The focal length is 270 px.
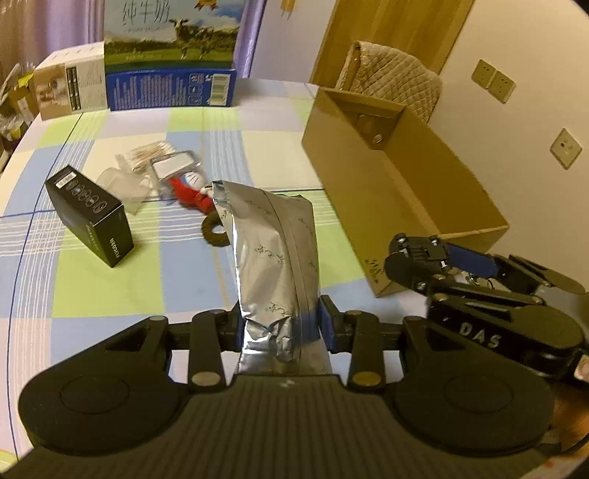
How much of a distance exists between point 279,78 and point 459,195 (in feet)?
2.886

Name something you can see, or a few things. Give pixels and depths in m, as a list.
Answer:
- black carton [92,217]: 0.232 m
- silver foil pouch [272,254]: 0.130 m

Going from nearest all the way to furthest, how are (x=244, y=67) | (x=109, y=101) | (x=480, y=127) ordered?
(x=109, y=101)
(x=480, y=127)
(x=244, y=67)

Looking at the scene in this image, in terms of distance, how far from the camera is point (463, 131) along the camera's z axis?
0.782 m

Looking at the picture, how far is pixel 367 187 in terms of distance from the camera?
339 millimetres

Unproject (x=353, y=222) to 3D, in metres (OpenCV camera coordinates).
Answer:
(0.094, -0.016, 0.383)

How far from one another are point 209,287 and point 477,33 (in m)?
1.114

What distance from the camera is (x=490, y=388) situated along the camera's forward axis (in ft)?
0.149

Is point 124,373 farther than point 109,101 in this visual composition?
No

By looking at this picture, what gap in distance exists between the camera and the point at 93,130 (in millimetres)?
421

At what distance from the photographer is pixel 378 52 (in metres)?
0.662

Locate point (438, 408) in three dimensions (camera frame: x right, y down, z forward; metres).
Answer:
(0.033, 0.038, 0.045)

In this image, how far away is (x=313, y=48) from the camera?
0.717m

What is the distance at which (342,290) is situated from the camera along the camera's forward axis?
13.58 inches

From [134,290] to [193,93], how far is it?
1.403 feet

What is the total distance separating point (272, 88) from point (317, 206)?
435 mm

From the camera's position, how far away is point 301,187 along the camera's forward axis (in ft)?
1.479
